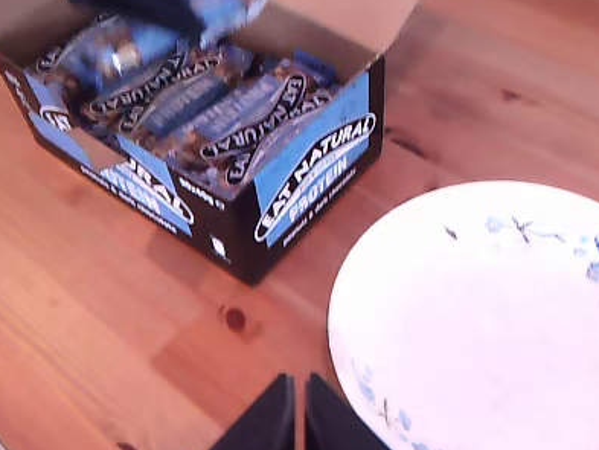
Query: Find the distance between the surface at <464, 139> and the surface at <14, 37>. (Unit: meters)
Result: 0.323 meters
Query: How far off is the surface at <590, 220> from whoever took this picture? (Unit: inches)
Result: 16.1 inches
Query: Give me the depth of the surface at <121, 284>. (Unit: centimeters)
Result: 44.5 centimeters
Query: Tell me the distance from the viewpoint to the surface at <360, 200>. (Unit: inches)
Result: 18.6 inches
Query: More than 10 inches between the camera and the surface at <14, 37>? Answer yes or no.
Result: Yes
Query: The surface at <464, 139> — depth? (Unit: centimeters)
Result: 49.8 centimeters
